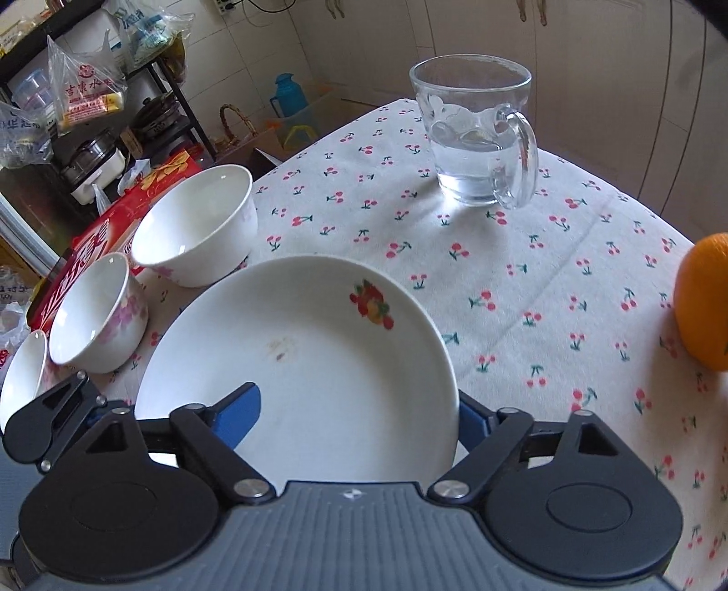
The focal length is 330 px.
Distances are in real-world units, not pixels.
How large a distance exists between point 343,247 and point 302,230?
0.043 meters

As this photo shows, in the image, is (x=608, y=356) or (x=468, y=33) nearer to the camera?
(x=608, y=356)

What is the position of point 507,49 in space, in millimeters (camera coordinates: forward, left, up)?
(657, -424, 731)

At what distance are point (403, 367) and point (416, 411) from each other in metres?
0.021

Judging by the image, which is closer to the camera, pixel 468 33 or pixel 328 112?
pixel 468 33

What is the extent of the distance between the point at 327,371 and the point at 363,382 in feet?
0.074

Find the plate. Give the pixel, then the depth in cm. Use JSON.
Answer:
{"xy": [296, 364], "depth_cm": 17.9}

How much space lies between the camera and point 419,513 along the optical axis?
0.050 metres

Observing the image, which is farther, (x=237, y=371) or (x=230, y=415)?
(x=237, y=371)

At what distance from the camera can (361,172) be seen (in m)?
0.283

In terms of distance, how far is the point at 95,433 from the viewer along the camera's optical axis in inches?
2.67

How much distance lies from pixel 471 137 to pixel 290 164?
197 mm

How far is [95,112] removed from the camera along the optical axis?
27.55 inches

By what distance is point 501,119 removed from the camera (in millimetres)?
161

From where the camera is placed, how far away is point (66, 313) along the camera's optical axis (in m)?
0.227

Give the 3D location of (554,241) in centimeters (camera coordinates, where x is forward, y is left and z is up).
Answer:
(19.7, -13.5, 4.8)

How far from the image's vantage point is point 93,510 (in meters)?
0.040

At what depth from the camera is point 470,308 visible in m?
0.187
